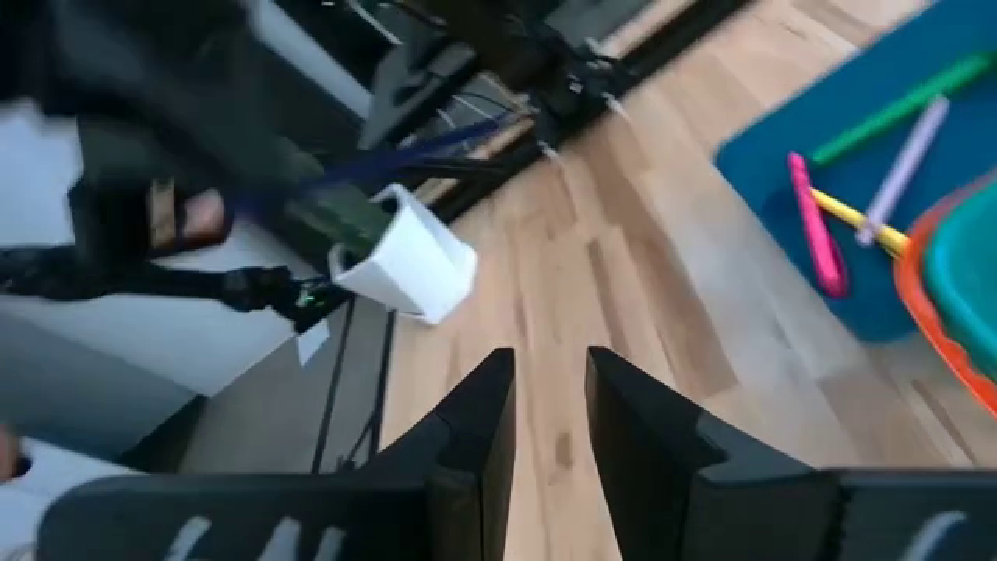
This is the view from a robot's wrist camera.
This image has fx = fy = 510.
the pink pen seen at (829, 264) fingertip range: 32.6 cm
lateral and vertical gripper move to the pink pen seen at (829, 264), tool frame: 21.4 cm to the right, then 5.7 cm down
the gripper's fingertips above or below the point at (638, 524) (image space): above
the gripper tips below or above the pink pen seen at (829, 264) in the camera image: below
